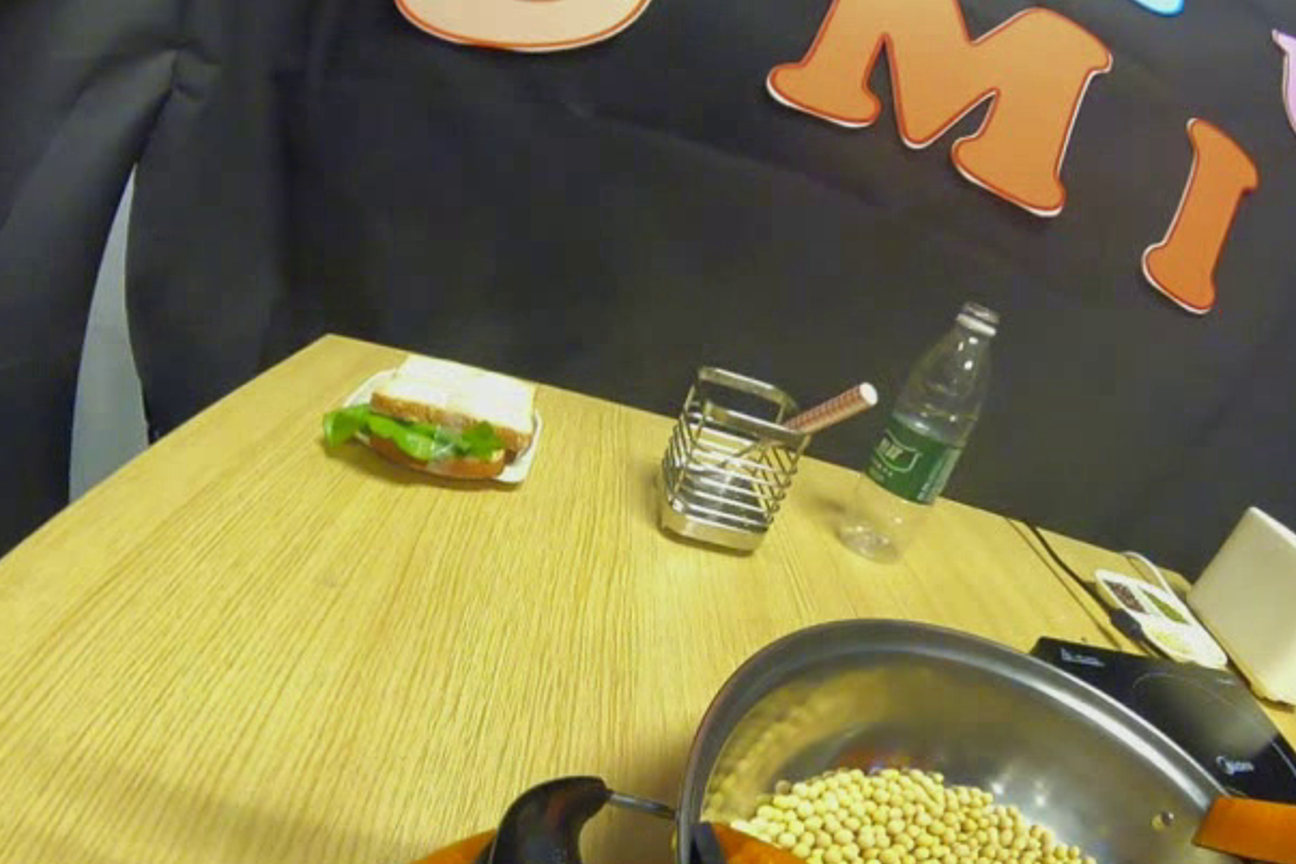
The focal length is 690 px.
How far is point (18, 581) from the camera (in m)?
0.22
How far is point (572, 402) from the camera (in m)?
0.61
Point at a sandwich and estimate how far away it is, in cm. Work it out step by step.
Location: (441, 420)
Edge pixels: (370, 399), (531, 440)
Apparent size = √((531 - 370)² + (440 - 399)²) = 166 px
Actual size ≈ 10.3 cm
Distance = focal length · actual size / apparent size = 690 · 10.3 / 166 = 42.8 cm
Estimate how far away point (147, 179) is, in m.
0.54
